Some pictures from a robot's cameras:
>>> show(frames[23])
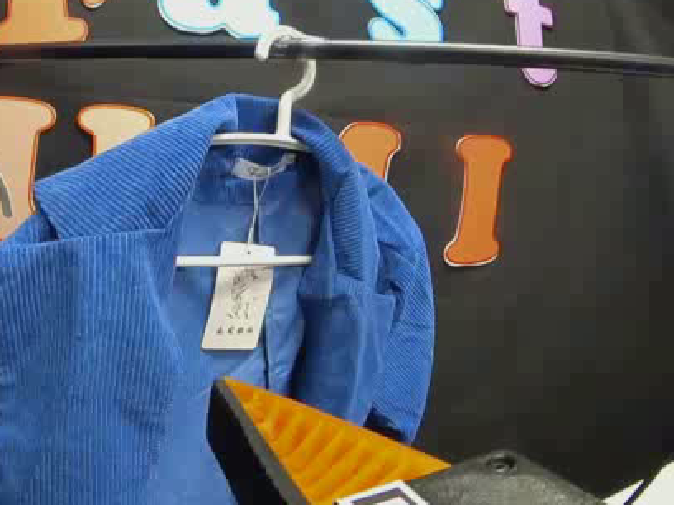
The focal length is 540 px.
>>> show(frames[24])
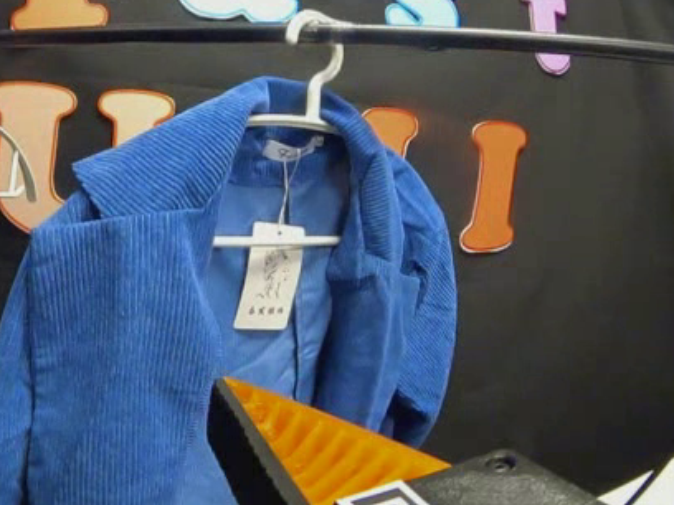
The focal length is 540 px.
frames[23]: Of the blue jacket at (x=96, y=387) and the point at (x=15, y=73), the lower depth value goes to the blue jacket at (x=96, y=387).
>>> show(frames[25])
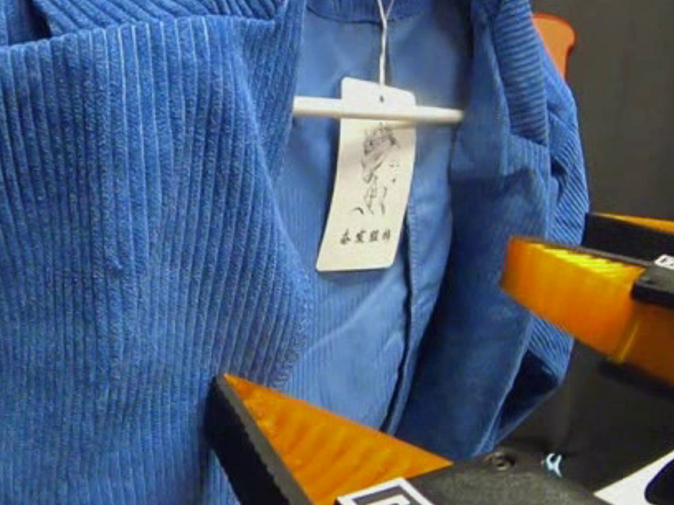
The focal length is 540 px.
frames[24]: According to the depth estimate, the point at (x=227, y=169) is 0.313 metres from the camera.
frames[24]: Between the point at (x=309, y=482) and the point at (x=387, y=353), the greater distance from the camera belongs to the point at (x=387, y=353).
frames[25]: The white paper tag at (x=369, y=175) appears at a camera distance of 0.238 metres.
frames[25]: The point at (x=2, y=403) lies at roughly 0.115 metres from the camera.
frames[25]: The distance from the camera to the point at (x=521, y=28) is 0.234 metres.
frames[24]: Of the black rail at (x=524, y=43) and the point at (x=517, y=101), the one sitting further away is the point at (x=517, y=101).
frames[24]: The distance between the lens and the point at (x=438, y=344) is 0.522 metres.
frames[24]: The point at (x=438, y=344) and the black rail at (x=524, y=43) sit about 0.311 metres from each other.
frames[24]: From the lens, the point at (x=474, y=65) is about 1.136 metres away.
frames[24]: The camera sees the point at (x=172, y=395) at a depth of 0.296 metres.
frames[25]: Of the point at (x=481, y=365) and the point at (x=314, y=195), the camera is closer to the point at (x=314, y=195).
